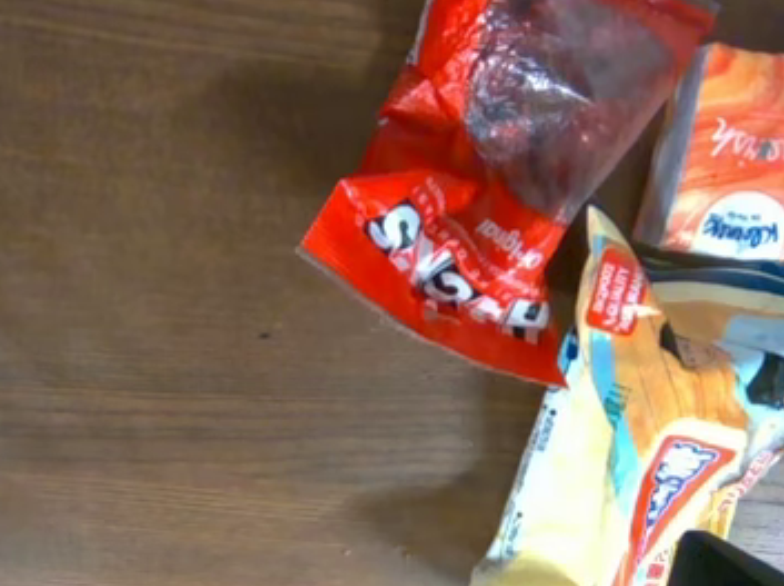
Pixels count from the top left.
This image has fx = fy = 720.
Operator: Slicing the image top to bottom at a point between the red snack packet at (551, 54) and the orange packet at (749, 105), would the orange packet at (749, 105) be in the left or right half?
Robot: Right
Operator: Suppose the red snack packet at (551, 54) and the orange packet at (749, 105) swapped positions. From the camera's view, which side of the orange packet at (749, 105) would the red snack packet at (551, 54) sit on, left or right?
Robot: Right
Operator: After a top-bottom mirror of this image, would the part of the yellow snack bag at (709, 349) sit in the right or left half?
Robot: Right
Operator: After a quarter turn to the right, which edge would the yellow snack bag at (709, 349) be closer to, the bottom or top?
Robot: Bottom
